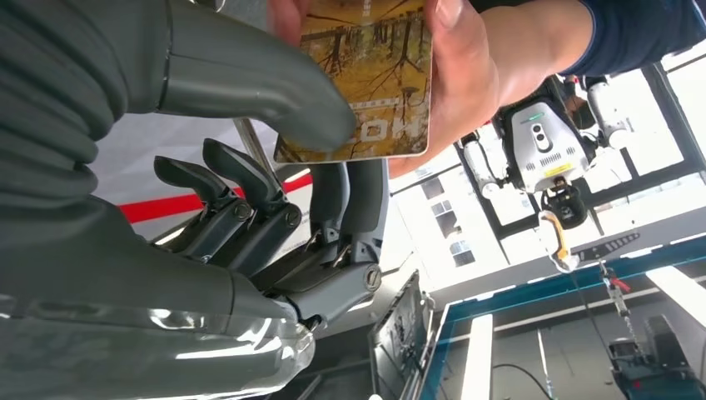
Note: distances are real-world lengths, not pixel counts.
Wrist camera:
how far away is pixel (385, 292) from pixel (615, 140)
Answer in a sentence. That's roughly 3.48 m.
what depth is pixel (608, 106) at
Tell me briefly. Depth: 1.55 m.
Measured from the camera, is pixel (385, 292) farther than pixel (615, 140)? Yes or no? Yes
